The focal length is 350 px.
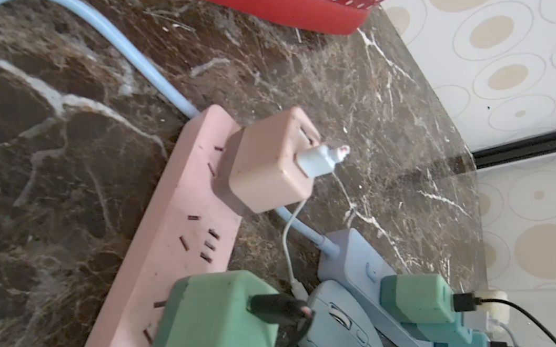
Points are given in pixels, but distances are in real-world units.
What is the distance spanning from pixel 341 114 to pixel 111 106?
251mm

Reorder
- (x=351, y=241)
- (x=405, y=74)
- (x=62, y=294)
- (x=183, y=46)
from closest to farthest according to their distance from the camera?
(x=62, y=294), (x=183, y=46), (x=351, y=241), (x=405, y=74)

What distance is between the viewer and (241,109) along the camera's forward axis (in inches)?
10.19

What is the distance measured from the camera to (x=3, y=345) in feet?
0.38

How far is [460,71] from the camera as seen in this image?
70.1 cm

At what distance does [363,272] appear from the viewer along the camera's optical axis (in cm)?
28.8

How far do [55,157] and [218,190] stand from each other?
7.7 centimetres

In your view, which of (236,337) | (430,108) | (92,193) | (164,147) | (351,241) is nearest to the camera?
(236,337)

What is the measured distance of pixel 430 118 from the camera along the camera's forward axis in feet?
2.08

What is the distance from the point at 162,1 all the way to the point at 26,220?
0.15 meters

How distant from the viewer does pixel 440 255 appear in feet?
1.76

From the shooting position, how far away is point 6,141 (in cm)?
13.6

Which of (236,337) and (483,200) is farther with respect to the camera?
(483,200)

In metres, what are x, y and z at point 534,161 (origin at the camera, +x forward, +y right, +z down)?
(0.839, 0.540, -0.017)

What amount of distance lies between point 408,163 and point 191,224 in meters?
0.41

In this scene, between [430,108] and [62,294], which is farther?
[430,108]

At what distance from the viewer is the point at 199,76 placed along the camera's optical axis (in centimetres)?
23.3

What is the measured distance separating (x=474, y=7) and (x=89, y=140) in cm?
61.8

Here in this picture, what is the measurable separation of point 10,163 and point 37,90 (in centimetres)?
3.5

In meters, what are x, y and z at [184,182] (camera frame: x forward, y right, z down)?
(0.170, -0.046, 0.005)

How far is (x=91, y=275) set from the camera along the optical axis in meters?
0.15

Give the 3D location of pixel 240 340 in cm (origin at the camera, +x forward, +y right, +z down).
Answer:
(11.5, -1.3, 5.4)

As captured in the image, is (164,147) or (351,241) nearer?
(164,147)
